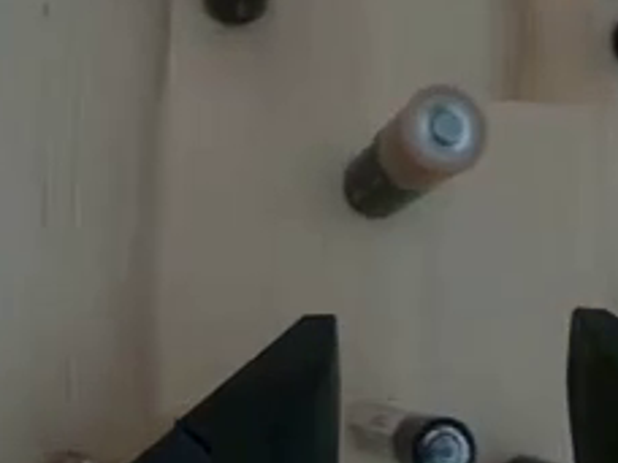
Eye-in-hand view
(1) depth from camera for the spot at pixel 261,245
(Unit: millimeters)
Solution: around 176 mm
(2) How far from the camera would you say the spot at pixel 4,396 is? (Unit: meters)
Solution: around 0.165 m
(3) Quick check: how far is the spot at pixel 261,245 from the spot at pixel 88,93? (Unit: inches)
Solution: around 1.8 in
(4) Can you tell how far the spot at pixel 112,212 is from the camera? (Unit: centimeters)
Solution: around 17.3 cm
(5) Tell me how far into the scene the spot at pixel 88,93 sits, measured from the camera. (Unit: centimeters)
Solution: around 17.5 cm
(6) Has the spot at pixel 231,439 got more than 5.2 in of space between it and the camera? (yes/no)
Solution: no
